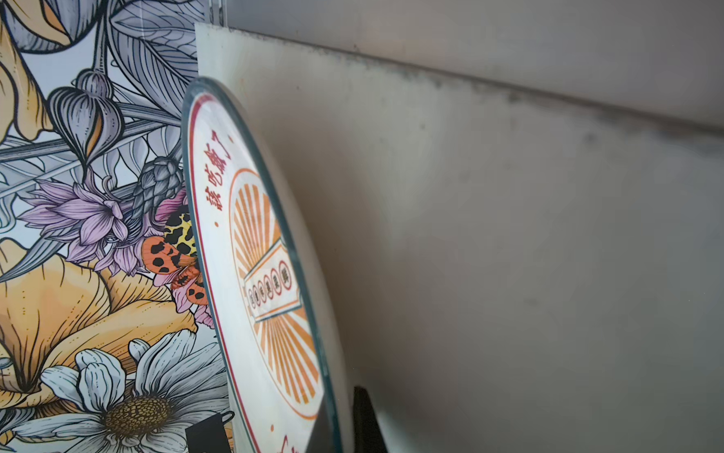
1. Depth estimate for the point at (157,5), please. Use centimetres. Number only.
23.0
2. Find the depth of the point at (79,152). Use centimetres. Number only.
23.5
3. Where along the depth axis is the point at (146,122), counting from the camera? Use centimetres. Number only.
25.6
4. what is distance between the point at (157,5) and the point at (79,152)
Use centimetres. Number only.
13.7
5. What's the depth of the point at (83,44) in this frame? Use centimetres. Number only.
21.3
